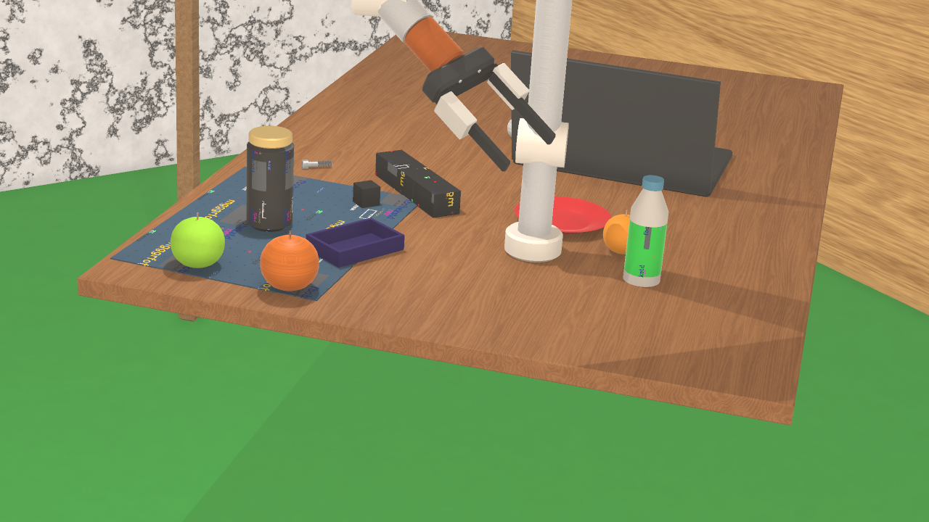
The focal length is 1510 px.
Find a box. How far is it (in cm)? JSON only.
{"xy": [418, 183], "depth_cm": 238.9}
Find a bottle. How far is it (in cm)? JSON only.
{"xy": [647, 235], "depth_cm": 213.9}
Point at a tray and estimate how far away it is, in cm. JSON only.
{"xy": [355, 242], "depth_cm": 224.2}
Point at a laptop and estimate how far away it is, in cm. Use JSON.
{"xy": [636, 125], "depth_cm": 248.7}
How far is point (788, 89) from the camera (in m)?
3.15
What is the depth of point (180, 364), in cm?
379.9
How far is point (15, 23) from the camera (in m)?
4.62
